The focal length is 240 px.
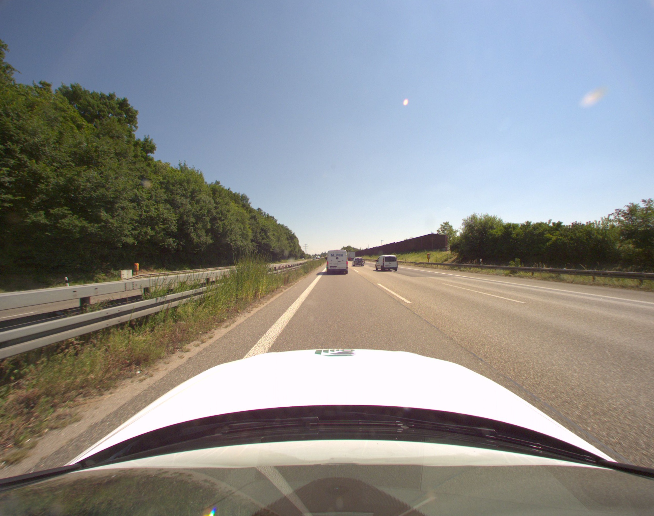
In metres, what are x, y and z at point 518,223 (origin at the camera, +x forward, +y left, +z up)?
(24.35, -18.61, 3.24)

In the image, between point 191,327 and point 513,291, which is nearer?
point 191,327

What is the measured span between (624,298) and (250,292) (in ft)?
42.6

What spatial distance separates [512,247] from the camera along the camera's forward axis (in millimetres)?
23783

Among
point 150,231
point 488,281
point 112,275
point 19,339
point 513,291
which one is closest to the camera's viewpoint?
point 19,339

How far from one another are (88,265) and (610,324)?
127ft

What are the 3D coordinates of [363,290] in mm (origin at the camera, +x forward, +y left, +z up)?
(11526, -1510, -1559)

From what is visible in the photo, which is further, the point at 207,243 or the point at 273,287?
the point at 207,243

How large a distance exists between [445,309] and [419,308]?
2.49 ft

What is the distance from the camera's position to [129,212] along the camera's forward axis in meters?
26.3

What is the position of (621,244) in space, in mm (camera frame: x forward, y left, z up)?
(15418, -18245, 778)

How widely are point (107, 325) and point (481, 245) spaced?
32.7 m

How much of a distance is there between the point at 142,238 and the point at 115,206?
257 inches

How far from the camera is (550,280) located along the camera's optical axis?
589 inches

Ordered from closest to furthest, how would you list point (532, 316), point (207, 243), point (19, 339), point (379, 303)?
1. point (19, 339)
2. point (532, 316)
3. point (379, 303)
4. point (207, 243)

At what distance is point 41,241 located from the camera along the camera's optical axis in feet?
71.7

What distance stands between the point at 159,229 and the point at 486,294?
37290mm

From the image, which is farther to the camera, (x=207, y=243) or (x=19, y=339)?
(x=207, y=243)

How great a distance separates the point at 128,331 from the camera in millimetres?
4032

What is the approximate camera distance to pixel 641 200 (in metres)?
14.0

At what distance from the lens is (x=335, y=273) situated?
2352cm

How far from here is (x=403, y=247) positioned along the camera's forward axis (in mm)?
73706

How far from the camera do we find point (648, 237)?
13163mm
